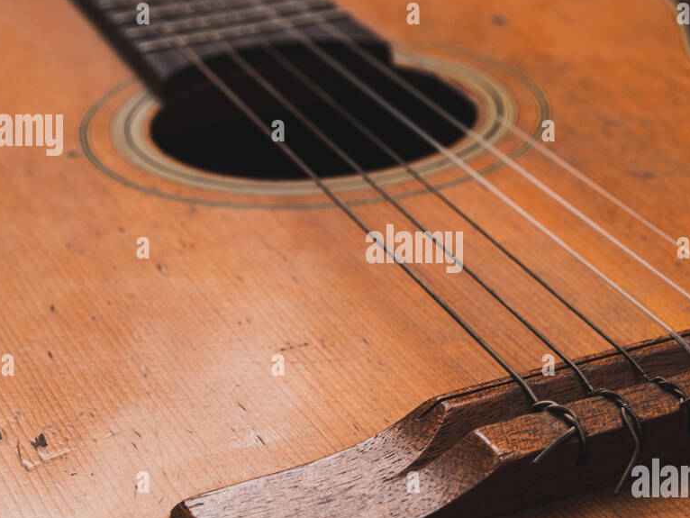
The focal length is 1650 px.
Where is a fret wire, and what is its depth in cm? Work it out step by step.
Location: (238, 14)
Edge pixels: (122, 28), (336, 4)
Size in the image = sqrt((336 - 122)^2 + (28 - 4)^2) = 215 px
True size ≈ 5.8 cm
Depth = focal length * true size / size in the image = 1650 * 5.8 / 215 = 44.5 cm
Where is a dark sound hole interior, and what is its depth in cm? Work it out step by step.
Location: (263, 159)
Edge pixels: (151, 122), (474, 110)
Size in the image = sqrt((474 - 151)^2 + (122 - 110)^2) = 323 px
True size ≈ 8.5 cm
Depth = focal length * true size / size in the image = 1650 * 8.5 / 323 = 43.4 cm
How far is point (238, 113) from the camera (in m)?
0.436
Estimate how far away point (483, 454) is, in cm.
29.4
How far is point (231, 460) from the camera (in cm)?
30.7
